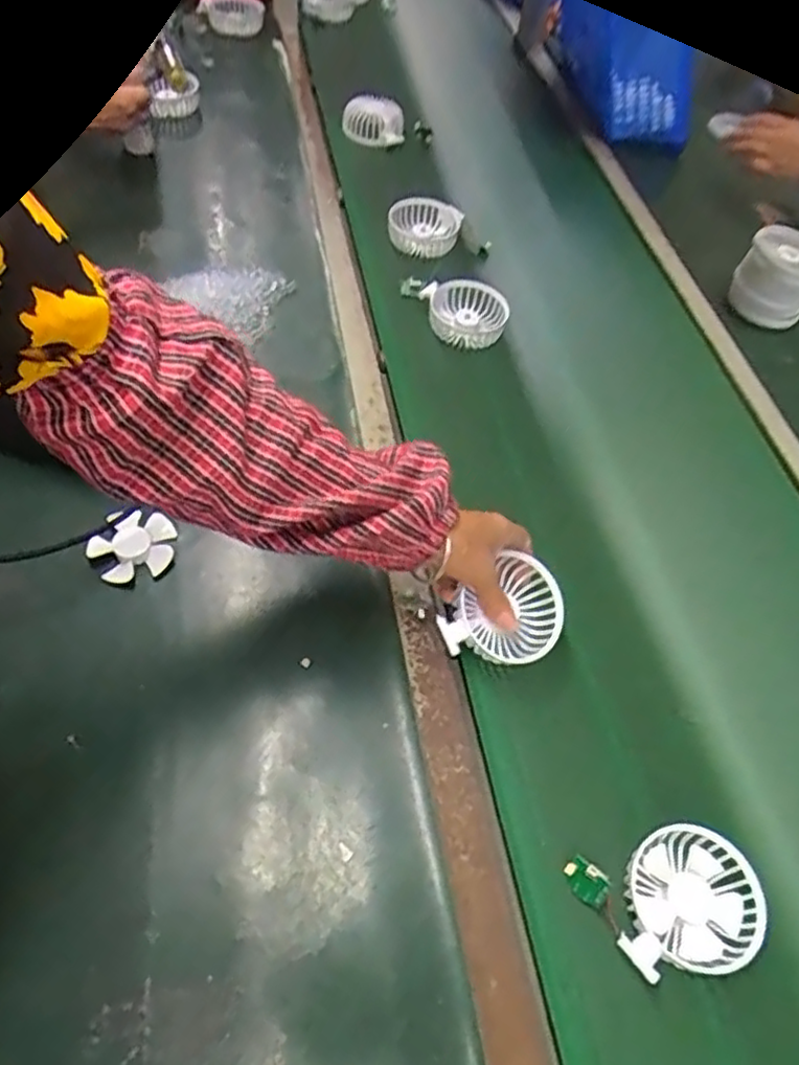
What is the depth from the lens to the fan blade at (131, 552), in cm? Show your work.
Edge pixels: (101, 577), (177, 530)
Real size parallel to the image plane: about 7.9 cm
Size in the image = sqrt((177 - 101)^2 + (577 - 530)^2) = 89 px
Focal length: about 720 px
Distance from the camera = focal length * real size / size in the image = 720 * 7.9 / 89 = 63.9 cm
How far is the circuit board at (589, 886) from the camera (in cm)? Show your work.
Edge pixels: (566, 863), (606, 903)
Real size parallel to the image plane: about 4.0 cm
Size in the image = sqrt((606 - 566)^2 + (903 - 863)^2) = 57 px
Distance from the camera = focal length * real size / size in the image = 720 * 4.0 / 57 = 50.5 cm
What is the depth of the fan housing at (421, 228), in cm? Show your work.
Edge pixels: (387, 228), (461, 228)
Real size parallel to the image plane: about 9.7 cm
Size in the image = 461 - 387 = 74 px
Distance from the camera = focal length * real size / size in the image = 720 * 9.7 / 74 = 94.4 cm
